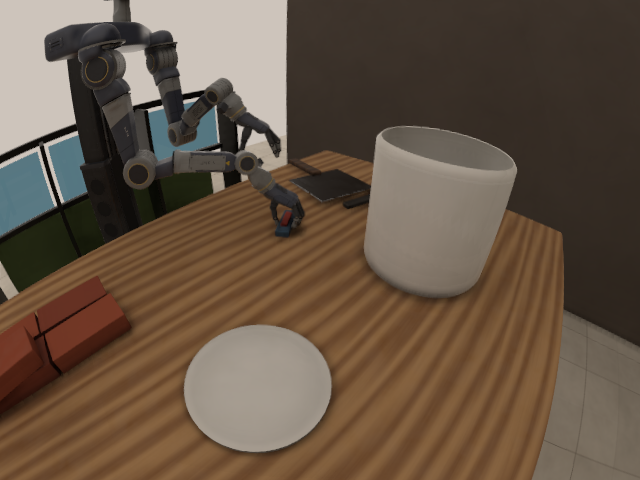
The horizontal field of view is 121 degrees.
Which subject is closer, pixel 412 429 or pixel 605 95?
pixel 412 429

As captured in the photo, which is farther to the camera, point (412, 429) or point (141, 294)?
point (141, 294)

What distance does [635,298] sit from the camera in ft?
4.006

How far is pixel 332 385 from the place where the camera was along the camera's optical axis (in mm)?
522

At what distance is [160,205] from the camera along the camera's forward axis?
6.635ft

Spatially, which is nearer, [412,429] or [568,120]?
[412,429]

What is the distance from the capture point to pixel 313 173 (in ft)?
4.270

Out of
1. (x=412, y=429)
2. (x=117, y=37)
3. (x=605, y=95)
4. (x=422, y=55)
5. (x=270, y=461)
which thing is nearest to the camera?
(x=270, y=461)

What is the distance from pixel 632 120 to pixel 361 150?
1925mm

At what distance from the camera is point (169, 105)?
92.7cm

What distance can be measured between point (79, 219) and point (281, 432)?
7.186 ft

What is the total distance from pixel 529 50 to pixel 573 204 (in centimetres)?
94.6

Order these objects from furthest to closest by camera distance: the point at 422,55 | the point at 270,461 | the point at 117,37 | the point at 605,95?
the point at 422,55
the point at 605,95
the point at 117,37
the point at 270,461

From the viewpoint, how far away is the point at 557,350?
549 millimetres

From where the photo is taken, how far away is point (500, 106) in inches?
57.59

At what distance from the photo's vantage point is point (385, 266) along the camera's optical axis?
743mm

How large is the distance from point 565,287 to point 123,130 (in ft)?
8.100

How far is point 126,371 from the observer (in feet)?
1.638

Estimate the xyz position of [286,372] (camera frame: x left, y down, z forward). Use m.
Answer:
(0.062, 0.246, 0.525)

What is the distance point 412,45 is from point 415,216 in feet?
5.293

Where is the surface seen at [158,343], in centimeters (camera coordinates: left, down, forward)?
(35.2, 22.5, 57.1)

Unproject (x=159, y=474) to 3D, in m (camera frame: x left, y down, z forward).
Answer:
(0.263, 0.384, 0.343)

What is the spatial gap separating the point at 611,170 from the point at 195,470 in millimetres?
2173
